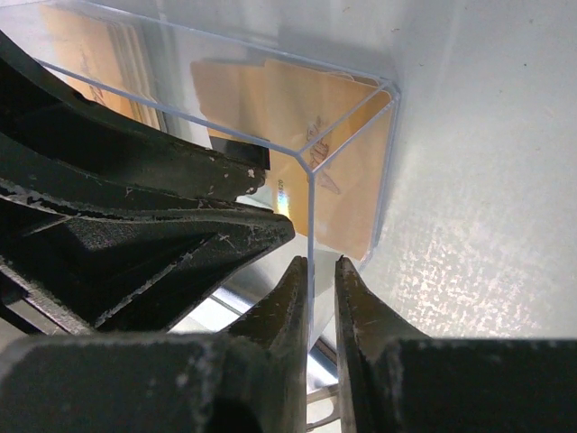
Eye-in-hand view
Query: What depth would a depth sensor at the camera report for the spot at pixel x=438, y=315?
A. 33.5 cm B. 18.8 cm
Result: B. 18.8 cm
Query: How far does the spot at pixel x=93, y=340 lie from the point of view of this shot?
A. 1.8 cm B. 3.7 cm
Result: B. 3.7 cm
Query: Between the spot at pixel x=224, y=45 and the spot at pixel x=114, y=230, what's closest to the camera?
A. the spot at pixel x=114, y=230 B. the spot at pixel x=224, y=45
Result: A. the spot at pixel x=114, y=230
Query: Depth of the spot at pixel x=17, y=333 from the viewer?
A. 27.0 cm B. 2.6 cm C. 12.4 cm D. 5.7 cm
Result: C. 12.4 cm
